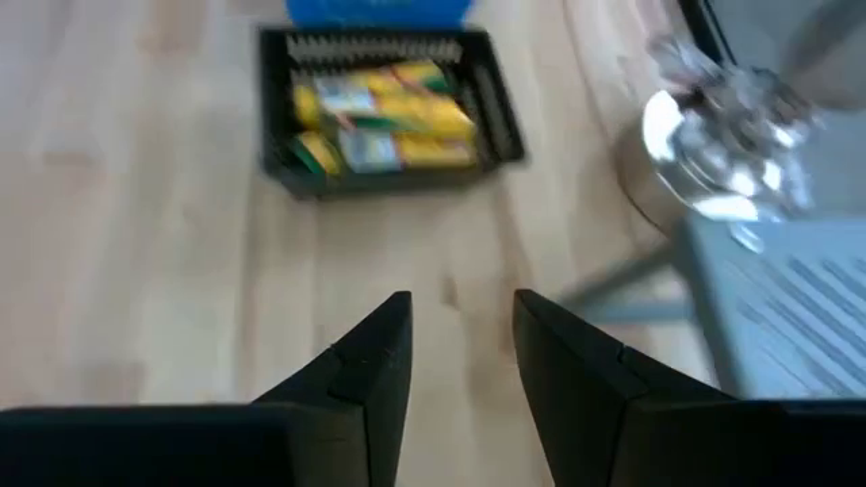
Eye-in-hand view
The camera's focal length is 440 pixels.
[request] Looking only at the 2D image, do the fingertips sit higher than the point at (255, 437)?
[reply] Yes.
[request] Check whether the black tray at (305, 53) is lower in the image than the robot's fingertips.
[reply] No.
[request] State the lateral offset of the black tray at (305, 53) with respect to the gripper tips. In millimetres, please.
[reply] 92 mm to the left, roughly.
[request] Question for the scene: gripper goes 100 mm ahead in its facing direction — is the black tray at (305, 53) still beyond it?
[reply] Yes.
